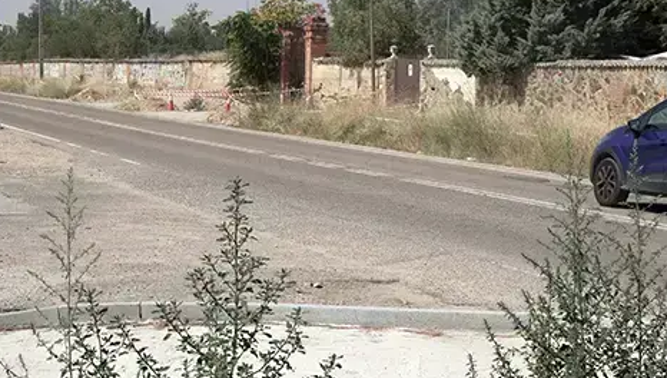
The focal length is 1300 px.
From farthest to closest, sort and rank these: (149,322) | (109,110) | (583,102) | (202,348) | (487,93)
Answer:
(109,110)
(487,93)
(583,102)
(149,322)
(202,348)

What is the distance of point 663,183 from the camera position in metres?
16.7

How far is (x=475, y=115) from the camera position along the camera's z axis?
2901 cm

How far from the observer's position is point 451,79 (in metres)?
43.3

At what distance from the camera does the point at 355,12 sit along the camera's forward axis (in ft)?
211

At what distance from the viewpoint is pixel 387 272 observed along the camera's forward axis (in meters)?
11.8

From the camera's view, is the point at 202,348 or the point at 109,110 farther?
the point at 109,110

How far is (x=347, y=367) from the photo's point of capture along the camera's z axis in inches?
304

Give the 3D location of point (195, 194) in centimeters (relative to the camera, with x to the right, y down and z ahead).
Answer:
(-204, 7, 1937)

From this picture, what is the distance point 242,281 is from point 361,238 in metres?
9.72

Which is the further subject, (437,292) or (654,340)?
(437,292)

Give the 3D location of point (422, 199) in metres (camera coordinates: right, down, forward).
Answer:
(1.29, 0.15, 18.70)

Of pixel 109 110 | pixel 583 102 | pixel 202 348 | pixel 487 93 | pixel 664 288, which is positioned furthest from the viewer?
pixel 109 110

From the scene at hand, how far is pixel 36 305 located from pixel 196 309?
135 cm

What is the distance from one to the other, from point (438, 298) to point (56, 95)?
65.2 meters

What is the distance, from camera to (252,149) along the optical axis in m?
30.2

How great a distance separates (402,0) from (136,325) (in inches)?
2367

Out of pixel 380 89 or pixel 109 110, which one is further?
pixel 109 110

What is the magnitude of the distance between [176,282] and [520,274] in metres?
3.09

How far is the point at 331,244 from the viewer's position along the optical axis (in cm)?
1385

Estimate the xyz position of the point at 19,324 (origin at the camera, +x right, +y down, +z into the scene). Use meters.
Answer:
(-2.13, 0.91, 8.98)

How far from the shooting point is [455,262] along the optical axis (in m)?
12.5

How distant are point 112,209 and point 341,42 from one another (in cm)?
4633
